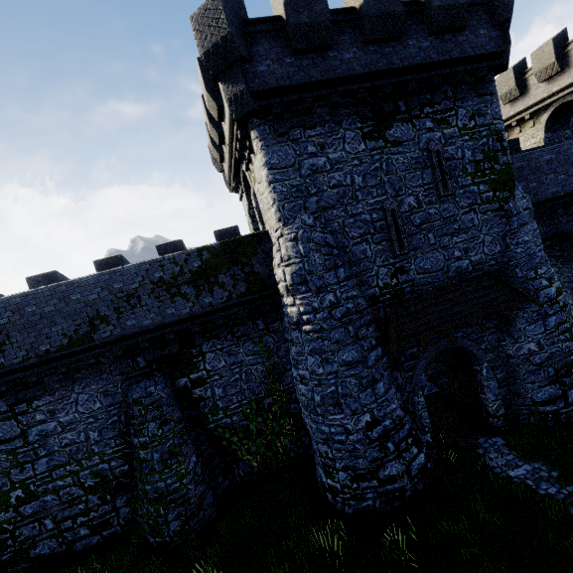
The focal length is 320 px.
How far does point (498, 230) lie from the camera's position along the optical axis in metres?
12.4

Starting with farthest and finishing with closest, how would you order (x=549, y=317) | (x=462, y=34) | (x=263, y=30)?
1. (x=549, y=317)
2. (x=462, y=34)
3. (x=263, y=30)

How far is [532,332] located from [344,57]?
12.2 metres

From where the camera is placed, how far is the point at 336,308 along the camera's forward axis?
1058cm

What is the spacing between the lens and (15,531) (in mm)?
12541

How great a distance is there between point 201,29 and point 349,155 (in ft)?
19.4

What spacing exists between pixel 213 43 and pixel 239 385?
12361 mm

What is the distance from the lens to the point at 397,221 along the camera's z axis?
11.4m

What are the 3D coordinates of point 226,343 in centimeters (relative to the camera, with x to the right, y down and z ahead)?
(-252, 242, 1369)

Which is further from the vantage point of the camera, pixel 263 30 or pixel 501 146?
pixel 501 146

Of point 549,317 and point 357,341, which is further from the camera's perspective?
point 549,317

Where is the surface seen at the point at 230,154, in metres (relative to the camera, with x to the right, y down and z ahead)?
(-2.49, -5.98, 14.49)

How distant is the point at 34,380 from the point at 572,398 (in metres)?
20.7

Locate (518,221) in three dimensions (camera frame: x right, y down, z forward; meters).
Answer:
(9.36, -2.59, 12.43)

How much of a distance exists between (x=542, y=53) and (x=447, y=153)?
45.9 feet

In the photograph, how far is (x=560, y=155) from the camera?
52.8ft

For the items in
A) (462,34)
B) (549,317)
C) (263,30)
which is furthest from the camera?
(549,317)

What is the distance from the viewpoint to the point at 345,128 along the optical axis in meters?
11.0

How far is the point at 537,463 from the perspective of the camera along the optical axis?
10626mm

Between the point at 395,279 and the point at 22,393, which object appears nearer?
the point at 395,279

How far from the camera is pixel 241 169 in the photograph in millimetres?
15146

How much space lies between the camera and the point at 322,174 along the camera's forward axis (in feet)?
35.9

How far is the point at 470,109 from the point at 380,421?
12.0 m
